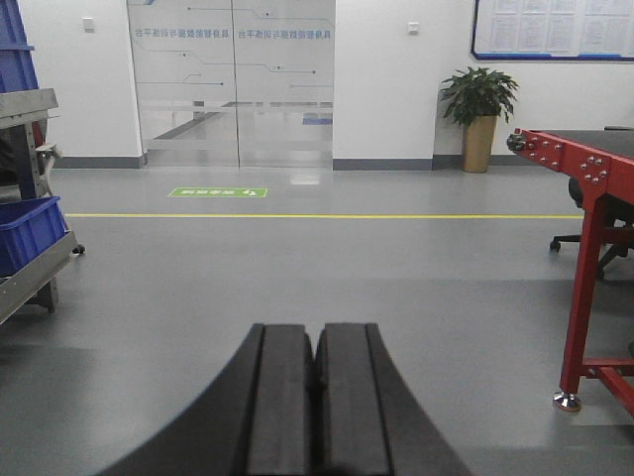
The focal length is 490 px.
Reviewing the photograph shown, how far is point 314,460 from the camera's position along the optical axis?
0.09 meters

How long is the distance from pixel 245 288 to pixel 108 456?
1009mm

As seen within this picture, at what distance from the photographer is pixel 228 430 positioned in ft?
0.27

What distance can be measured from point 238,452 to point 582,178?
1.61 m

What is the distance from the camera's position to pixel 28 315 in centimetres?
201.3

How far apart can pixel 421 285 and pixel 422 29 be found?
9.030 feet

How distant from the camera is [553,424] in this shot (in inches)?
57.08

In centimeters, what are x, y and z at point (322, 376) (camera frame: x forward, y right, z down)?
(9.9, 0.3, 3.2)

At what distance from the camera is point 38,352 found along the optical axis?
1.77 m

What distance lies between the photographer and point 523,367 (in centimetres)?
171.3

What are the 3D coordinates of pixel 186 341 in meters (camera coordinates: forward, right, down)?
(1.838, -0.444, 0.462)

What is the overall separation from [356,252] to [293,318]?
2.485ft

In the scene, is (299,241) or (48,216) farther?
(299,241)

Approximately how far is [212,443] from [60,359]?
190.8cm

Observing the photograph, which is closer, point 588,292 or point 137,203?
point 588,292

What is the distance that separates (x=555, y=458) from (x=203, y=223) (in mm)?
2286

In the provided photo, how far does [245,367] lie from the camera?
100 millimetres

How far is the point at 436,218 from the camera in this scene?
3217 mm

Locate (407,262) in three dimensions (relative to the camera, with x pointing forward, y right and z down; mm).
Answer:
(2549, 522, 233)

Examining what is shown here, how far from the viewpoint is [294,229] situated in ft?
9.87

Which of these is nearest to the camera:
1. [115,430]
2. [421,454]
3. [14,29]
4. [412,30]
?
[421,454]

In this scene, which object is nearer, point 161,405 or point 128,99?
point 161,405

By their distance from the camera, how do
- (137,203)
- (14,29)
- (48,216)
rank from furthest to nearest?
(137,203)
(48,216)
(14,29)
